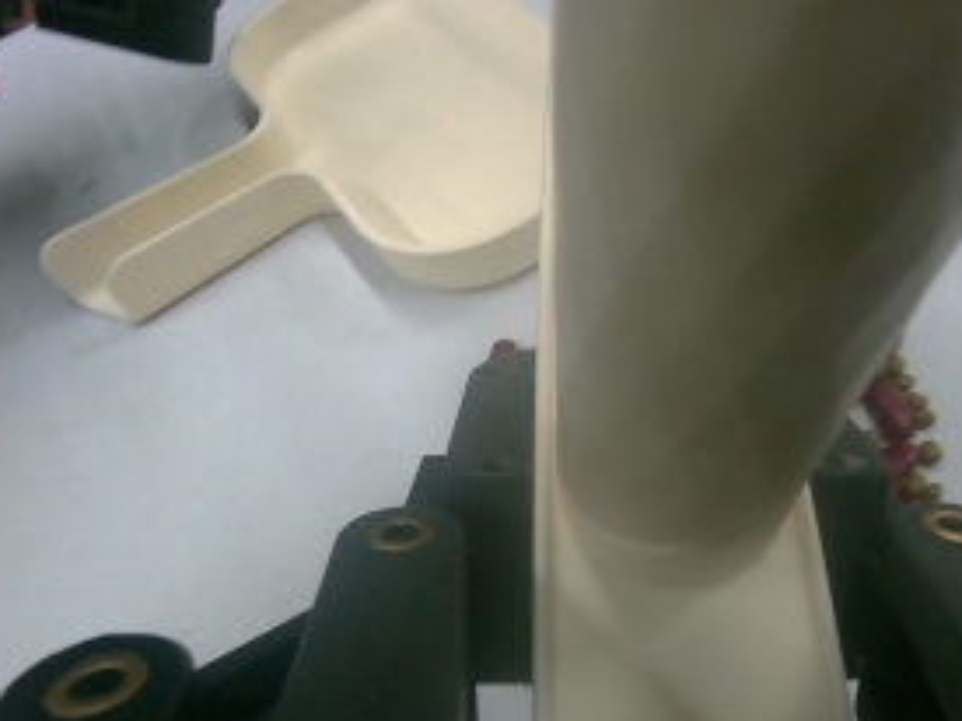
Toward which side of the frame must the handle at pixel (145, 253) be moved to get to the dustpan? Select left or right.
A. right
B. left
A
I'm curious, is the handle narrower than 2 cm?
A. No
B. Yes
A
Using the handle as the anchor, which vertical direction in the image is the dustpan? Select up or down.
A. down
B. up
B
